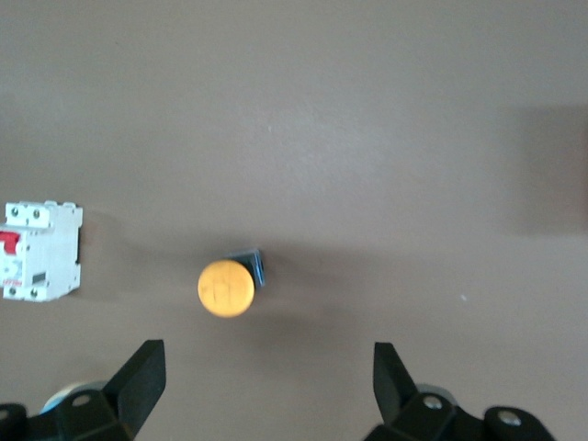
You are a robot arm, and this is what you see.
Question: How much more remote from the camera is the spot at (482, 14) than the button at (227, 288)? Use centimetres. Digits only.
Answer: 5.6

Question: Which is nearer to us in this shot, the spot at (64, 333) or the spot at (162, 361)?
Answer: spot at (162, 361)

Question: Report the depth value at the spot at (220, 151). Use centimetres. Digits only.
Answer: 31.5

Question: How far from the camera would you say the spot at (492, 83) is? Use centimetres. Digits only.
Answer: 30.5

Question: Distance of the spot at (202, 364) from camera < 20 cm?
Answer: No

